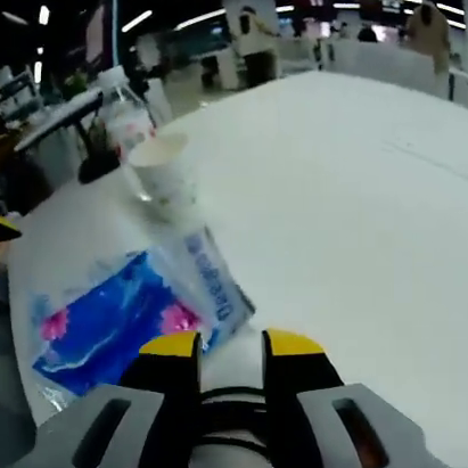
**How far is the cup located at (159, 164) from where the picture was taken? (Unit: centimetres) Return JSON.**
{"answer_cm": 20.5}

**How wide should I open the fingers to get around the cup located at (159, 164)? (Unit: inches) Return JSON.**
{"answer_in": 2.0}

